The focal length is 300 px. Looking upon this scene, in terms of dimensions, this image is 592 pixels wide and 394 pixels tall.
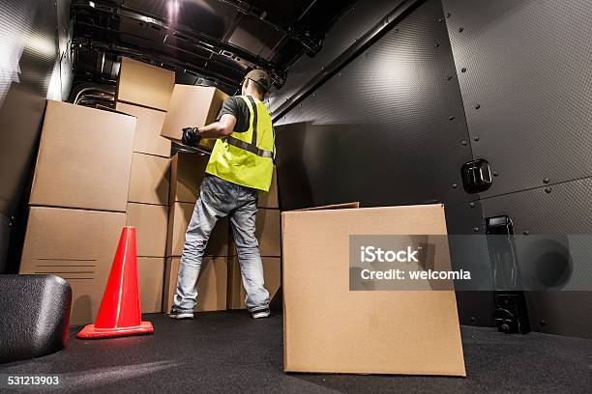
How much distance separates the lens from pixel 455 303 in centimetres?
70

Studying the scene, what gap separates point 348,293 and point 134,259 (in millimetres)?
1256

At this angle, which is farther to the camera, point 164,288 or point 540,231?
point 164,288

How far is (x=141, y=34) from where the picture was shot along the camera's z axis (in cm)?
240

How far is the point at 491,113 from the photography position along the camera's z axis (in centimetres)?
137

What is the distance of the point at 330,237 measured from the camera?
77 centimetres

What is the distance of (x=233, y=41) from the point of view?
8.16ft

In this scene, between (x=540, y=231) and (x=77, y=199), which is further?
(x=77, y=199)

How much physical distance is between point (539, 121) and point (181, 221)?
213 cm

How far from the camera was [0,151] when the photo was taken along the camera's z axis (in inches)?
47.6

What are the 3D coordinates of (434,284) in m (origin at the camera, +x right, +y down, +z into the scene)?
(0.33, 0.21, 0.72)

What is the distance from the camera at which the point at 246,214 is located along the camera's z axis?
2053 millimetres

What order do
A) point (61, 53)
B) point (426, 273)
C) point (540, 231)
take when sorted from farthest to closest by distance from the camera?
1. point (61, 53)
2. point (540, 231)
3. point (426, 273)

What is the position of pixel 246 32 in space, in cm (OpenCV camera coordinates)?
(-40, -133, 242)

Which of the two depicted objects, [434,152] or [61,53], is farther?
[61,53]

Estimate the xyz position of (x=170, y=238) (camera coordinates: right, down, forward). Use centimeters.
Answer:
(-92, 30, 221)

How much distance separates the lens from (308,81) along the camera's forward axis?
8.46 ft

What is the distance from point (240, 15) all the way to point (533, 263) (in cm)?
240

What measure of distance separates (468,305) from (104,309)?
1.69 meters

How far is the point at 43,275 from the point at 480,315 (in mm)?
1718

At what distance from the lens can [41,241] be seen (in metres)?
1.58

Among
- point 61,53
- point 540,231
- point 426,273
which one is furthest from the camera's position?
point 61,53

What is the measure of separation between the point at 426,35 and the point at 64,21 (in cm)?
231
